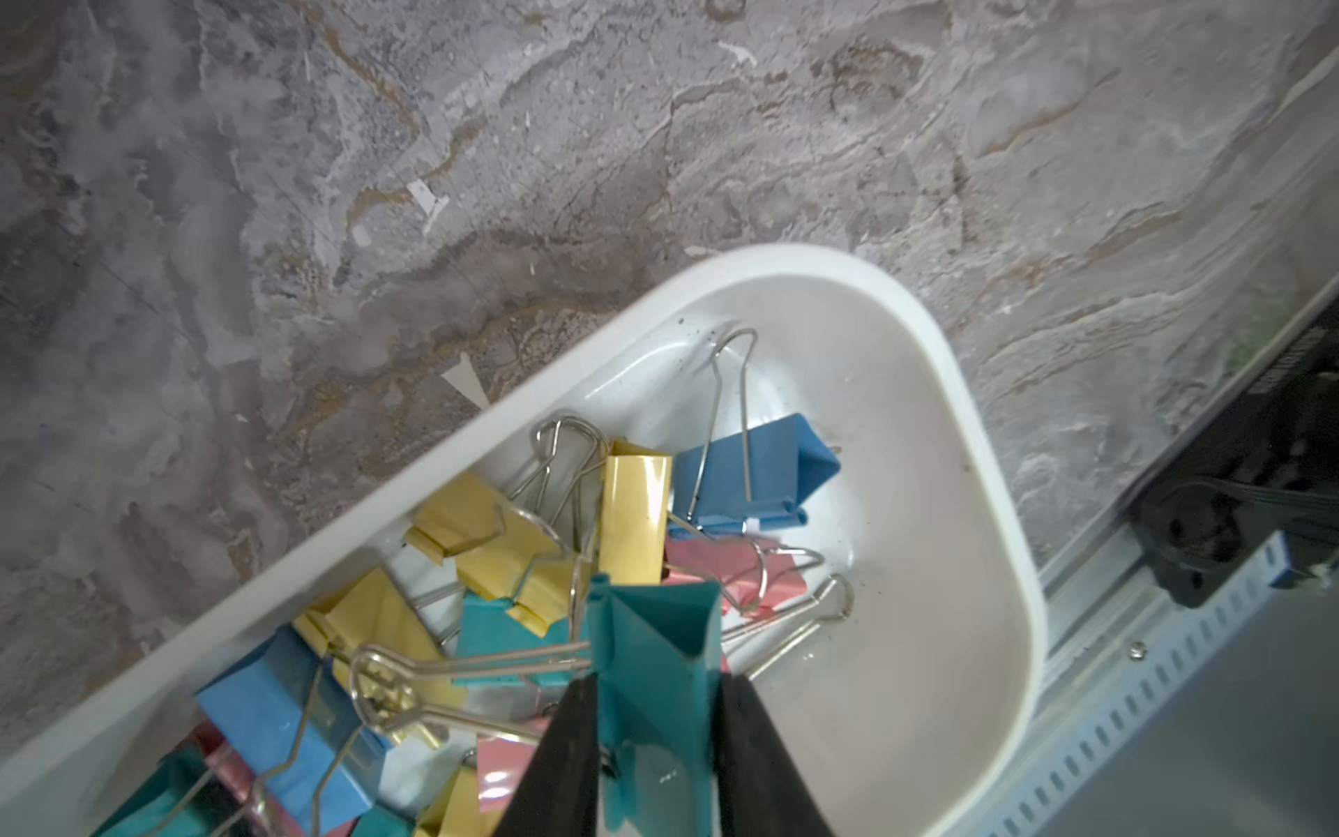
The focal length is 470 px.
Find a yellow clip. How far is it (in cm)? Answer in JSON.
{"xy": [634, 513], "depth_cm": 13.4}
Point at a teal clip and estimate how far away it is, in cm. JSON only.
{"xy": [490, 632], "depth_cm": 14.6}
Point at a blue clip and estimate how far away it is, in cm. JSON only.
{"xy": [253, 702], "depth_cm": 11.9}
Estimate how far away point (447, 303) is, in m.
0.14
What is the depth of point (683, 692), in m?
0.08
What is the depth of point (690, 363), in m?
0.16
